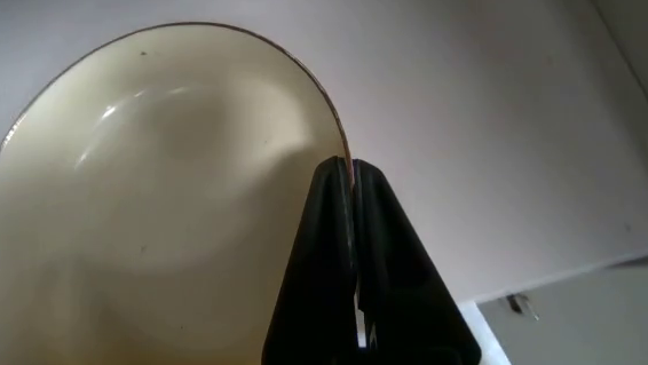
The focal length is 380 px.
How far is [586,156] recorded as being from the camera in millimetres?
160

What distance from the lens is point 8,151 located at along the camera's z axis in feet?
0.499

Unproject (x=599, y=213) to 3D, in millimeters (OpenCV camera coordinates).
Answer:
(114, 13, 157)

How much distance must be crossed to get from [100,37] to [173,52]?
2.94 inches

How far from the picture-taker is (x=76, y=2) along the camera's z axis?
206 millimetres

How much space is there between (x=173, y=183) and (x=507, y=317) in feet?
0.906

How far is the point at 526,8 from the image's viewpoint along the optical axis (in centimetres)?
18.1

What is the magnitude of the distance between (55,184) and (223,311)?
91 millimetres

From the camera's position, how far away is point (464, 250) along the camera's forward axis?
6.16 inches

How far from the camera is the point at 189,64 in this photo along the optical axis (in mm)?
160

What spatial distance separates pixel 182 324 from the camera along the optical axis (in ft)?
0.509

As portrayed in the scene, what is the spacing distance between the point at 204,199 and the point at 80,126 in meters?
0.064

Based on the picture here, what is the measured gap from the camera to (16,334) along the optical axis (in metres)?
0.138

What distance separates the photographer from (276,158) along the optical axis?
0.519 ft

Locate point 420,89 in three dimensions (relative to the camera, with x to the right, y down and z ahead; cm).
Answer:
(4.5, -4.3, 17.6)

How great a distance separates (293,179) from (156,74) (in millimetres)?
76

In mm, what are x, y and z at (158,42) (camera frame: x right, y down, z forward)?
(-69, -58, 156)

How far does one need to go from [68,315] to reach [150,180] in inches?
2.45
